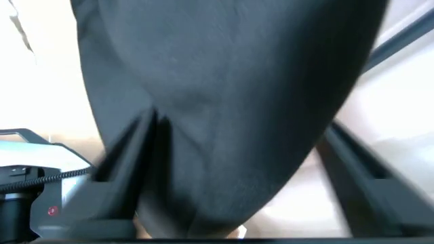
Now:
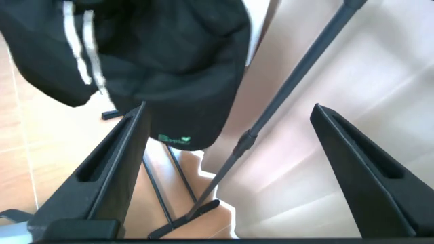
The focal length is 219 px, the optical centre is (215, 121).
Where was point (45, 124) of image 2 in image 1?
[71, 57]
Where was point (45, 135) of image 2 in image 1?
[68, 68]
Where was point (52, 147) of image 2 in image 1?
[73, 81]
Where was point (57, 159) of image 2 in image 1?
[76, 95]
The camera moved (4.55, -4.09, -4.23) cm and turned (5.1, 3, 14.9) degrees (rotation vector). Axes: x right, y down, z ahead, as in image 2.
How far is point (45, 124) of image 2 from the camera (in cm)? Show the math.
Same point in image 1: (71, 57)
Lens distortion: small
With the camera's turn undone = (71, 57) rotated by (-5.1, -3, -14.9) degrees = (47, 117)
Disparity in y = 117 − 124 = -7 px, too small to triangulate
Estimated depth ≈ 117.3 cm
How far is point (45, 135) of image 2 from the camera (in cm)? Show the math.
Same point in image 1: (68, 68)
Lens distortion: small
With the camera's turn undone = (68, 68) rotated by (-5.1, -3, -14.9) degrees = (46, 128)
Disparity in y = 128 − 135 = -7 px, too small to triangulate
Estimated depth ≈ 114.0 cm
